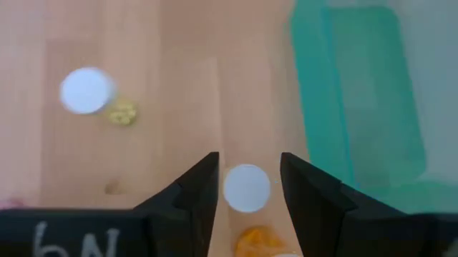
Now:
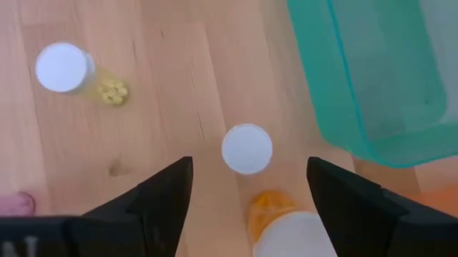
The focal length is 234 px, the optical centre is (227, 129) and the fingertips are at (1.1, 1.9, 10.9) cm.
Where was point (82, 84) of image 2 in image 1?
[102, 108]
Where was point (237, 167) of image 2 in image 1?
[235, 205]
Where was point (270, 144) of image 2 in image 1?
[268, 185]
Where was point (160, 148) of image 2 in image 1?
[159, 172]
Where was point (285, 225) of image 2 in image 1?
out of view
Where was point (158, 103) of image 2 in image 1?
[163, 128]
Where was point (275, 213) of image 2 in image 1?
[264, 252]
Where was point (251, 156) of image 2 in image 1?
[250, 196]
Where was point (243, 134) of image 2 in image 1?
[245, 174]
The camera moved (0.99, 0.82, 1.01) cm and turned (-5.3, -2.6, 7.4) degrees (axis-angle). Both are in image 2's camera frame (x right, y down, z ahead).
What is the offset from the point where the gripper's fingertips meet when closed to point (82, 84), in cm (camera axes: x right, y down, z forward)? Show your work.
In image 1: (102, 108)
Lens distortion: small
Without the rotation = (102, 108) rotated by (5.3, 2.6, -7.4) degrees = (111, 102)
Shift in x = 111 - 82 = 29 px
Pixels from centre = 111 - 227 = -116 px
Depth = (focal length × move right - pixels from centre × move ahead) / shift = (234 × 0.99 - (-116) × 1.01) / 29 = (231.66 - (-117.16)) / 29 = 348.82 / 29 = 12.0 cm
Right of the camera = (x - centre x) × depth / focal length = (82 - 227) × 12.0 / 234 = -7.4 cm
Down from the camera = (y - centre y) × depth / focal length = (84 - 129) × 12.0 / 234 = -2.3 cm
From the fingertips = (right, down, depth) - fingertips = (-7.4, -2.3, 12.0) - (1.1, 1.9, 10.9) = (-8.5, -4.2, 1.1) cm
Is that point where the fingertips would close? no
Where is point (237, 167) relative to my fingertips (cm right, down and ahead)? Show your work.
In image 1: (235, 205)
Lens distortion: small, but the point shifts too little to triangulate reliably
Depth ≈ 11.7 cm
Right of the camera = (x - centre x) × depth / focal length = (237 - 227) × 11.7 / 234 = 0.5 cm
Down from the camera = (y - centre y) × depth / focal length = (167 - 129) × 11.7 / 234 = 1.9 cm
From the fingertips = (right, down, depth) - fingertips = (0.5, 1.9, 11.7) - (1.1, 1.9, 10.9) = (-0.6, 0.0, 0.8) cm
Is that point where the fingertips would close? maybe
